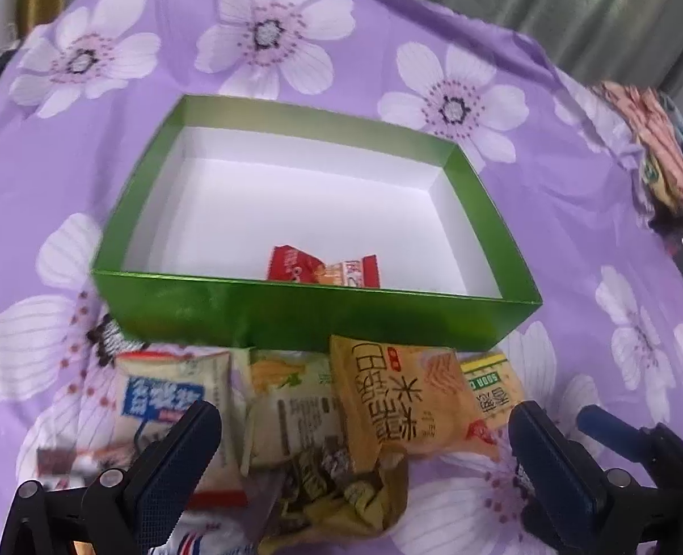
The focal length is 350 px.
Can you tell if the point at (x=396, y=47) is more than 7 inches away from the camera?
Yes
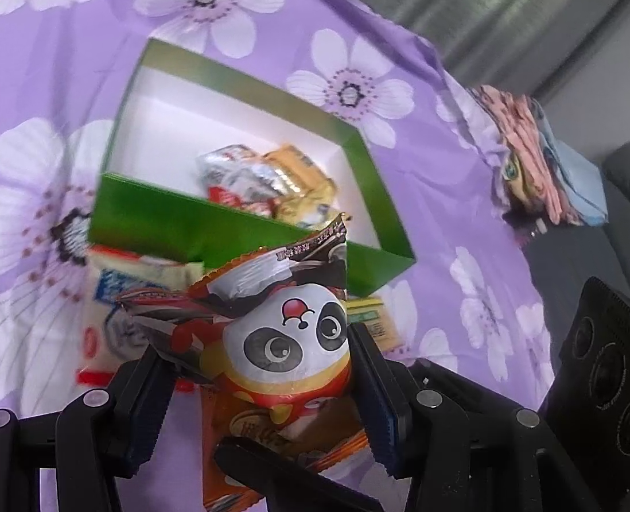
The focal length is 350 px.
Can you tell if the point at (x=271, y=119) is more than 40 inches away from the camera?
No
